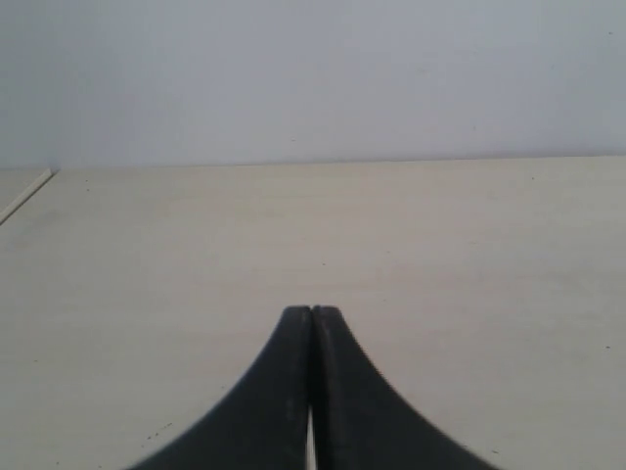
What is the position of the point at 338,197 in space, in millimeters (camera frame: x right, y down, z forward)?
(35, -20, 612)

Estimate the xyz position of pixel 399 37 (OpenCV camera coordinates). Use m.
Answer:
(0.110, -0.219, 0.605)

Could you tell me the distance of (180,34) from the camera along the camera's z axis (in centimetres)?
60.4

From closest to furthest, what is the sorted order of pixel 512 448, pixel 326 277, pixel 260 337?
pixel 512 448
pixel 260 337
pixel 326 277

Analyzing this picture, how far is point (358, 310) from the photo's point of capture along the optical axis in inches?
16.73

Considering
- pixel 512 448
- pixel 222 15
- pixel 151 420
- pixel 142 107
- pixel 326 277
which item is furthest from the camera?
pixel 142 107

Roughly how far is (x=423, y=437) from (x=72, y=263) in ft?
1.688

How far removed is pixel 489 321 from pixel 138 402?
28.5 centimetres

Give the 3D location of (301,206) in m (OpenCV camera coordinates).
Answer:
(-0.012, -0.009, 0.595)

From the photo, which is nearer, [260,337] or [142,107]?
[260,337]

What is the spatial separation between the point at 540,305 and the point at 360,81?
360 millimetres

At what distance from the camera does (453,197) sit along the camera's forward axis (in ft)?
1.967

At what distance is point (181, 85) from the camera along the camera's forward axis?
643mm

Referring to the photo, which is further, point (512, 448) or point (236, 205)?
point (236, 205)

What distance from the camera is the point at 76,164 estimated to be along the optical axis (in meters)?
0.716

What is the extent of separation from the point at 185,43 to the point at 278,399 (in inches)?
23.91

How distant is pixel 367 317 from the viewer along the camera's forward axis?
0.417 meters

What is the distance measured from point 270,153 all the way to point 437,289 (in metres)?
0.349

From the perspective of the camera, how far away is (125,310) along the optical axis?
439 mm

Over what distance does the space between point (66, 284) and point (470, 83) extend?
0.538 metres

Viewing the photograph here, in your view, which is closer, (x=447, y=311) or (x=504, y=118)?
(x=447, y=311)

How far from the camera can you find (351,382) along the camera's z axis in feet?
0.269

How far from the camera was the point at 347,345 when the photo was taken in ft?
0.313
